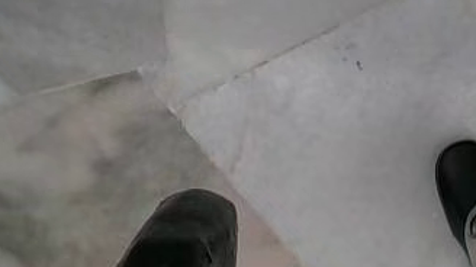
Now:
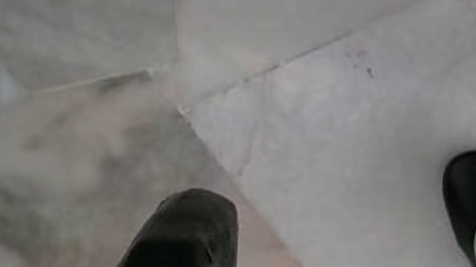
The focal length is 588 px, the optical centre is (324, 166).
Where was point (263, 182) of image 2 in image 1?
[256, 178]
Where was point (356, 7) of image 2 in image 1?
[343, 0]
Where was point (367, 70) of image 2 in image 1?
[357, 62]
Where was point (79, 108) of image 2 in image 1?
[70, 109]
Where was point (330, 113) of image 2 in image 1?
[320, 107]
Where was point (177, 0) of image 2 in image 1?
out of view
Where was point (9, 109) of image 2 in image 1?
[1, 113]
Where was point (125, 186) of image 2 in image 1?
[118, 186]
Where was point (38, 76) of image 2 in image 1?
[29, 79]
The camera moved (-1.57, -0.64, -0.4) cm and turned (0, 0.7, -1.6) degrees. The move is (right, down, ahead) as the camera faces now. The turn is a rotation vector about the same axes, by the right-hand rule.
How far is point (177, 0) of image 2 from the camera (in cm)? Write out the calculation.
Match in image 1: out of view, so can't triangulate
Depth by eye ≈ 65.1 cm
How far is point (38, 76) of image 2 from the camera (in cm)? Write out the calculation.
Match in image 1: (29, 79)
Lens distortion: small
Corrected for the turn = (29, 79) rotated by (0, -0.7, 1.6) degrees = (23, 70)
Parallax in x = 23 - 38 = -15 px
Pixels from centre = 23 - 324 = -301 px
Depth = (focal length × move right - pixels from centre × move ahead) / parallax = (588 × (-1.57) - (-301) × (-0.4)) / (-15) = (-923.16 - 120.4) / (-15) = -1043.56 / (-15) = 69.6 cm
